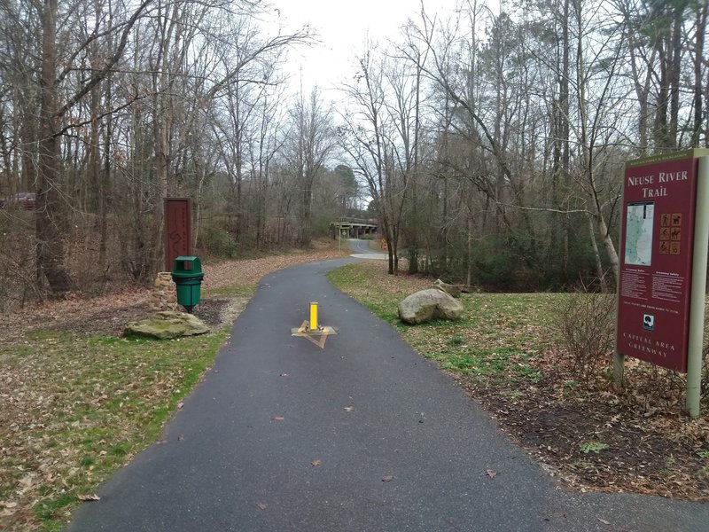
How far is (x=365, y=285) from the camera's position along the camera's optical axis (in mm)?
20500

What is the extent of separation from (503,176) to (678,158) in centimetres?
1794

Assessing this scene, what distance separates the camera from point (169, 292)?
37.8ft

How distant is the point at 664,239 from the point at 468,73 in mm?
18740

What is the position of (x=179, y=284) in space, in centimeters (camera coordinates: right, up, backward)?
(-417, -43, -1149)

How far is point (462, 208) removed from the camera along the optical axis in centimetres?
2150

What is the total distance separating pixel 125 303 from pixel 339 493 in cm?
1301

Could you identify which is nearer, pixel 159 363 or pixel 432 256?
pixel 159 363

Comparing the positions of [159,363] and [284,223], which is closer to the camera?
[159,363]

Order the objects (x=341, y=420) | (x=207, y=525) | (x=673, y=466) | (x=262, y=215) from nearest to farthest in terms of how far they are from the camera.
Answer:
(x=207, y=525) < (x=673, y=466) < (x=341, y=420) < (x=262, y=215)

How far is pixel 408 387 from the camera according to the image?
20.6ft

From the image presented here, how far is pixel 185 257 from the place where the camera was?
38.5ft

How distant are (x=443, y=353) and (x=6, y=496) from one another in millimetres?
6090

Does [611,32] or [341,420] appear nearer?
[341,420]

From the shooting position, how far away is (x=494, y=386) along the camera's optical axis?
6.23 meters

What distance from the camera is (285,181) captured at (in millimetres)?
51156

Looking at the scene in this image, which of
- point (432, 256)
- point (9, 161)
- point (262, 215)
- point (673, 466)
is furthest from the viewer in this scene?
point (262, 215)

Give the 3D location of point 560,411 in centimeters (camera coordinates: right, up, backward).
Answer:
(219, -155, -513)

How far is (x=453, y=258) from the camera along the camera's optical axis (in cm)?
2480

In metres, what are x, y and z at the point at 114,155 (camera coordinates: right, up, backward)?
(-6.96, 3.20, -14.01)

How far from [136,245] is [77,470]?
17250 millimetres

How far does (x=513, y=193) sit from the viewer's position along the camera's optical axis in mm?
21031

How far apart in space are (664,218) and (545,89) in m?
7.44
